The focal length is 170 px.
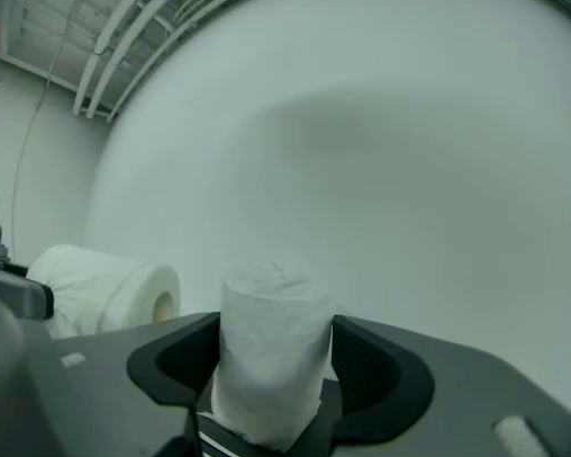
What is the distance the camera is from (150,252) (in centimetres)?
27.5

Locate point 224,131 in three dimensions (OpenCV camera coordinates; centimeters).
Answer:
(-10.0, -16.3, 25.0)

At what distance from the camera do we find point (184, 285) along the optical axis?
0.220 m

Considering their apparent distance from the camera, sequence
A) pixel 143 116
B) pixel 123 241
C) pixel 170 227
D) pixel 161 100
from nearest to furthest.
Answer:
pixel 170 227 → pixel 123 241 → pixel 161 100 → pixel 143 116

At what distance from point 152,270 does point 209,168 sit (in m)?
0.199

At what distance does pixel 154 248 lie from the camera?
0.883 feet

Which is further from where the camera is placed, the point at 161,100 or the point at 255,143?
the point at 161,100

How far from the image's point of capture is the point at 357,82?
0.179 m

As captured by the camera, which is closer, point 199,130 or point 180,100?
point 199,130

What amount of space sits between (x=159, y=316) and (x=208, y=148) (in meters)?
0.259

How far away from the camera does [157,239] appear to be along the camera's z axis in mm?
268

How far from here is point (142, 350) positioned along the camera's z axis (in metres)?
0.040

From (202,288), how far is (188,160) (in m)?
0.228

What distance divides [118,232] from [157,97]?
580 mm

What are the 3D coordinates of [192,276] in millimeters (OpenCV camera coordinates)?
(-132, 68, 217)

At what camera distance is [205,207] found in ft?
0.762

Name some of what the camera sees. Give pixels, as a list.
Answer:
- old roll (272,341)
- new roll (100,285)

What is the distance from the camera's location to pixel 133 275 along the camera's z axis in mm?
82
